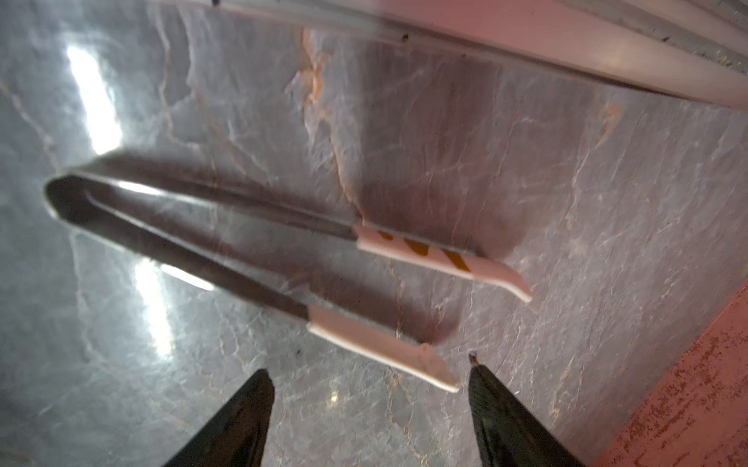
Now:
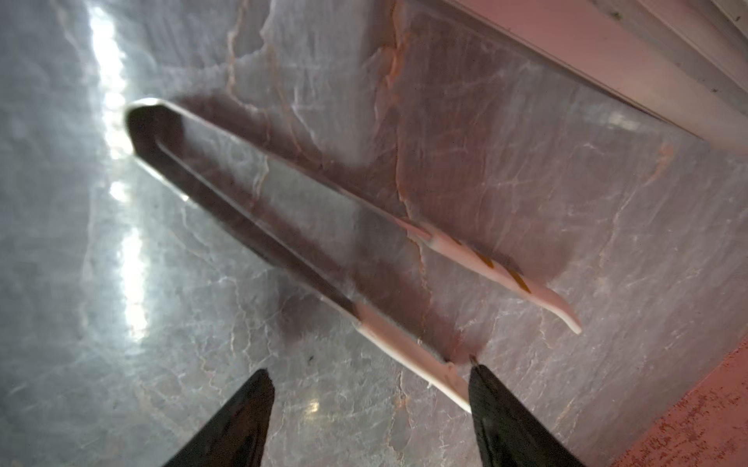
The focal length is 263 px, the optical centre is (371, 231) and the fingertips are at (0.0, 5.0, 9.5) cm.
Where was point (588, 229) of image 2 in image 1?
[546, 196]
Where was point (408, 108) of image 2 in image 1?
[337, 119]
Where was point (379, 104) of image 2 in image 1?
[308, 120]
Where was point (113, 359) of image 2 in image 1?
[120, 375]
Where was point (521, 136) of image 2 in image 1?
[455, 123]
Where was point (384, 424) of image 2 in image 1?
[383, 403]
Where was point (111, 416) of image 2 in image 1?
[129, 424]
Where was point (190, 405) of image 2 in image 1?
[196, 407]
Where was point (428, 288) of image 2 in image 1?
[396, 274]
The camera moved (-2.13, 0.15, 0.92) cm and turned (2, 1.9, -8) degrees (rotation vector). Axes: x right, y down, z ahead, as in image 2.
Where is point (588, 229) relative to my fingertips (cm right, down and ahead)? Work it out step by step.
In image 1: (546, 196)
Lens distortion: small
With the camera's turn undone = (546, 196) rotated by (-2, -1.9, 8) degrees = (536, 229)
Parallax in x = 536 - 588 = -52 px
Pixels from centre = 536 - 371 = 165 px
Depth = (focal length * move right - pixels from centre * move ahead) / parallax = (263 * (-2.13) - 165 * 0.92) / (-52) = (-560.19 - 151.8) / (-52) = -711.99 / (-52) = 13.7 cm
Right of the camera = (x - centre x) * depth / focal length = (588 - 371) * 13.7 / 263 = 11.3 cm
Down from the camera = (y - centre y) * depth / focal length = (229 - 231) * 13.7 / 263 = -0.1 cm
Offset = (right, down, depth) - fingertips = (11.3, -0.1, 13.7) - (0.0, 5.0, 9.5) = (11.3, -5.1, 4.2) cm
Is that point where the fingertips would close? no
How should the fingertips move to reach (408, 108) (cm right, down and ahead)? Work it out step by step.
In image 1: (337, 119)
Lens distortion: small
With the camera's turn undone = (337, 119) rotated by (-2, -1.9, 8) degrees = (344, 125)
Parallax in x = 344 - 408 = -64 px
Pixels from centre = 344 - 371 = -27 px
Depth = (focal length * move right - pixels from centre * move ahead) / parallax = (263 * (-2.13) - (-27) * 0.92) / (-64) = (-560.19 - (-24.84)) / (-64) = -535.35 / (-64) = 8.4 cm
Right of the camera ~ 1.2 cm
Down from the camera ~ -3.7 cm
Offset = (right, down, depth) - fingertips = (1.2, -3.7, 8.4) - (0.0, 5.0, 9.5) = (1.2, -8.7, -1.1) cm
Is that point where the fingertips would close? no
